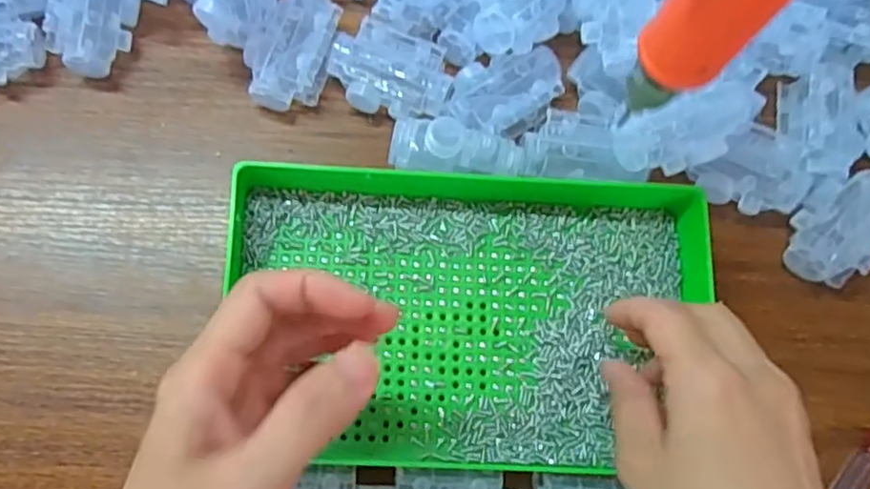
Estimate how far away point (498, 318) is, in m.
0.332
